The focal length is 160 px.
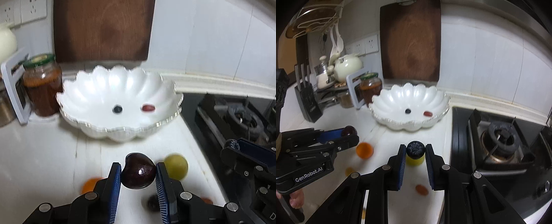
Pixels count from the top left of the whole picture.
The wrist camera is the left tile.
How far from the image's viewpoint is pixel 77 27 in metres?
0.345

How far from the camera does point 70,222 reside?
0.049 m

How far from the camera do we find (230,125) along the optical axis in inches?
13.24

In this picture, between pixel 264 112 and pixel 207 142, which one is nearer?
pixel 207 142

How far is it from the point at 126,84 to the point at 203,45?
0.297 m

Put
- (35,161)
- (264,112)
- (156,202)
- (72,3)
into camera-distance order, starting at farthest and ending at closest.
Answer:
1. (264,112)
2. (72,3)
3. (35,161)
4. (156,202)

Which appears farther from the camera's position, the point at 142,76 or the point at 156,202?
the point at 142,76

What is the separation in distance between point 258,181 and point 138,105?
1.116 ft

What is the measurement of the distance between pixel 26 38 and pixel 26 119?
251 millimetres

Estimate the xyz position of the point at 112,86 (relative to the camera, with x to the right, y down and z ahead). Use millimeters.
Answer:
(-74, -75, 448)

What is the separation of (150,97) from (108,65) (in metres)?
0.165

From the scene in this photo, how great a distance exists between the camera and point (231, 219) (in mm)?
48

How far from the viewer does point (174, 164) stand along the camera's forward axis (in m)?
0.227

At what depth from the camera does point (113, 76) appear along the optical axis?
0.452m

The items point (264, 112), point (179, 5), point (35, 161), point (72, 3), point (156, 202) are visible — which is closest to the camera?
point (156, 202)

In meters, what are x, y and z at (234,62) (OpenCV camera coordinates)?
(0.391, -0.210, 0.527)

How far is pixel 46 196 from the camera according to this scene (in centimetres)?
19.4

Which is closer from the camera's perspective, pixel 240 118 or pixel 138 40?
pixel 240 118

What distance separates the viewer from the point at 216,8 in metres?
0.386

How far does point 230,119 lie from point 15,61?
528 mm

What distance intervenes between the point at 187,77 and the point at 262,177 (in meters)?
0.480

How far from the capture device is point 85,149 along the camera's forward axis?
11.21 inches

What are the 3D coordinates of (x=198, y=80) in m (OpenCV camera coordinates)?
(0.222, -0.119, 0.538)
